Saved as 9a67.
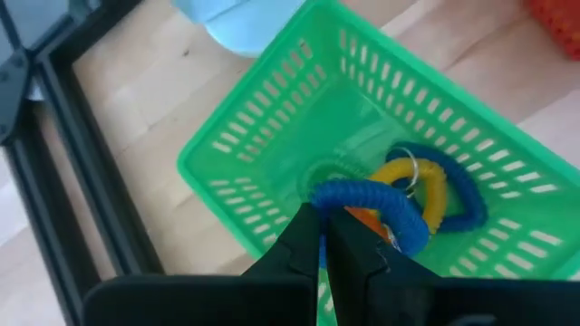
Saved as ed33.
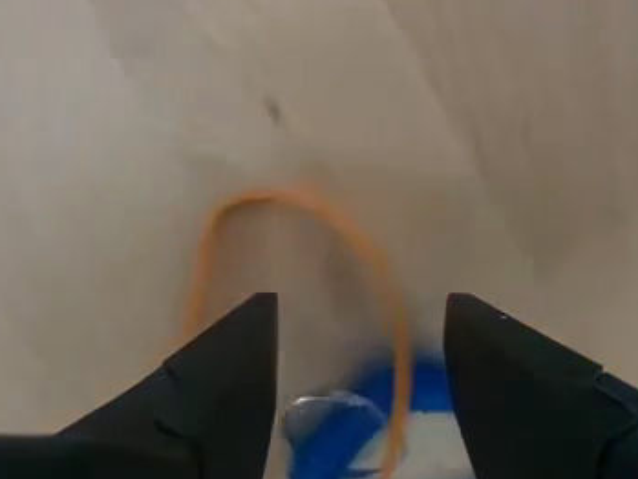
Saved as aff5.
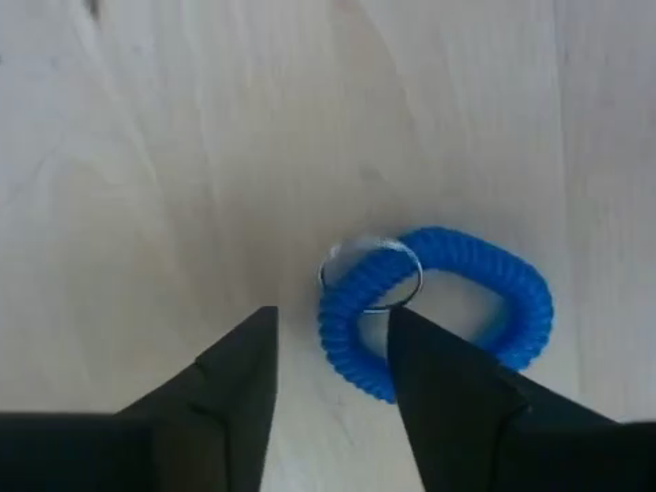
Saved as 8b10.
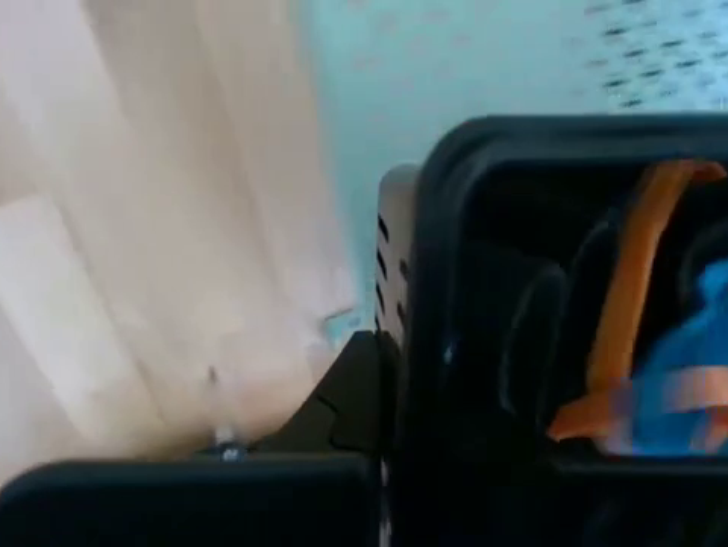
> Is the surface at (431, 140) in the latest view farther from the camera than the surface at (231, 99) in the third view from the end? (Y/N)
Y.
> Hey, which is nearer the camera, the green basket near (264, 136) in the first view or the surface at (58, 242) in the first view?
green basket near (264, 136) in the first view
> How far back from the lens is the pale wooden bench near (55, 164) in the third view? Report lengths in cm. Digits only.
10
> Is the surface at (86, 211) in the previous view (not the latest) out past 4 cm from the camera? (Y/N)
Y.
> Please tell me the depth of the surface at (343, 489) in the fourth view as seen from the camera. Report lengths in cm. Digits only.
3
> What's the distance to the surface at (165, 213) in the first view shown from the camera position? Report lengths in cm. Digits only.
22
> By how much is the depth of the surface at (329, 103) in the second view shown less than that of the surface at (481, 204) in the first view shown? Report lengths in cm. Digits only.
4
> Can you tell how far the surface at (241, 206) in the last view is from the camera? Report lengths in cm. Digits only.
27
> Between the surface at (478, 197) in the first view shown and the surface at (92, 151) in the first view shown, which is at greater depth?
surface at (92, 151) in the first view shown
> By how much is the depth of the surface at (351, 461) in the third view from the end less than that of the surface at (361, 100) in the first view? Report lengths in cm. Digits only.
6
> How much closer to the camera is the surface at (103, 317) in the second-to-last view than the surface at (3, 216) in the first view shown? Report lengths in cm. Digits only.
15
